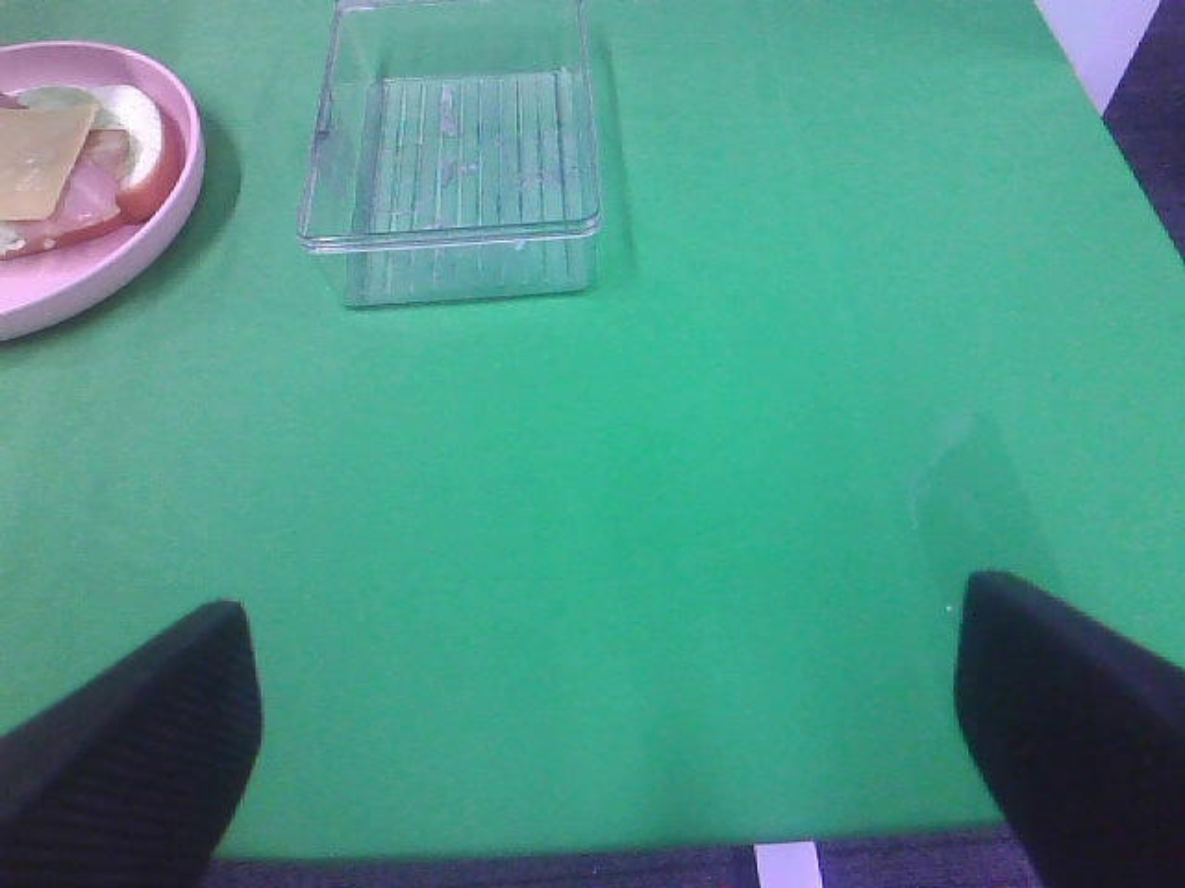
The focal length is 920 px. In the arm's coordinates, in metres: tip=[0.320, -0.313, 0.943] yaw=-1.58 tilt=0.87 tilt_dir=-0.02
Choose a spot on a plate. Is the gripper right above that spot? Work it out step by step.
Plate: pixel (56, 285)
Where the gripper would land: (565, 822)
Offset right in the picture ~ -0.240 m
Offset up in the picture ~ 0.235 m
Picture right, in the arm's axes = (cos(yaw), sin(yaw)) = (cos(-1.58), sin(-1.58)) = (-0.009, -1.000)
Picture up, in the arm's axes = (-sin(yaw), cos(yaw)) = (1.000, -0.009)
Move = offset right * picture right + offset up * picture up = -0.240 * (-0.009, -1.000) + 0.235 * (1.000, -0.009) = (0.237, 0.238) m
Goal = tip + move = (0.320, -0.313) + (0.237, 0.238) = (0.557, -0.075) m
Length of the move = sqrt(0.237**2 + 0.238**2) = 0.336 m
Lined up (within 0.02 m)? 0.336 >= 0.02, so no
